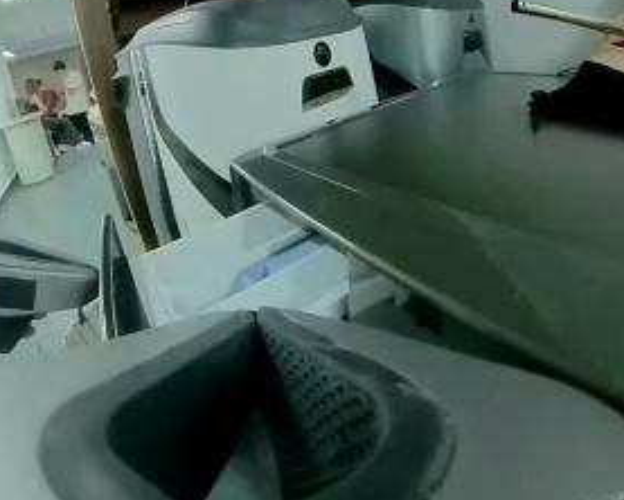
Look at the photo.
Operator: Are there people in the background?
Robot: Yes, at the upper left.
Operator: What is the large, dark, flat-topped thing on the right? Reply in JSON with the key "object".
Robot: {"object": "table"}
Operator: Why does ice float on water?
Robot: Ice floats because it is less dense than liquid water.
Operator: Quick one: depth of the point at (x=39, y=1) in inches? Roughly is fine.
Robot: 101 inches
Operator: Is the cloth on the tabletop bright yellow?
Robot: No, the cloth-like item on the tabletop is black.
